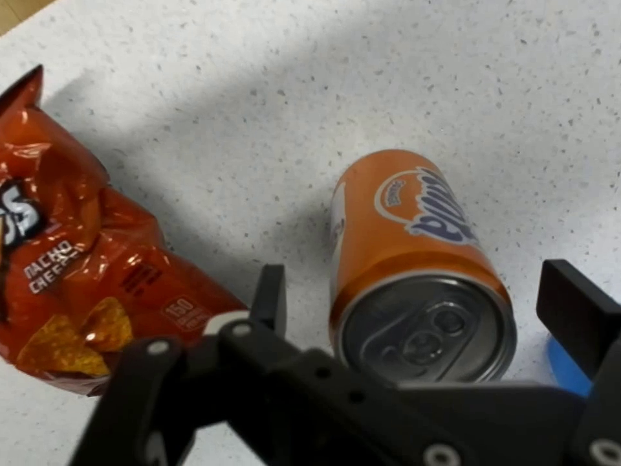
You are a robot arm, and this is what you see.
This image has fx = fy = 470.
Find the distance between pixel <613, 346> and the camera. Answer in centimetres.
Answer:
9.9
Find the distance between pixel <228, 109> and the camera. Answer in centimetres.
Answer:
21.2
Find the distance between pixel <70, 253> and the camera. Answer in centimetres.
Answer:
18.4
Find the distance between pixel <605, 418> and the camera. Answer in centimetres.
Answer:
7.7
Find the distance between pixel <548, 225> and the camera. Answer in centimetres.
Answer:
24.2
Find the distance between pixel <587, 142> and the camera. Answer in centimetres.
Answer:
21.9
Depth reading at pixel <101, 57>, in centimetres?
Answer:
20.3
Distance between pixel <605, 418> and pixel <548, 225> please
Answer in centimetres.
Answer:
18.5
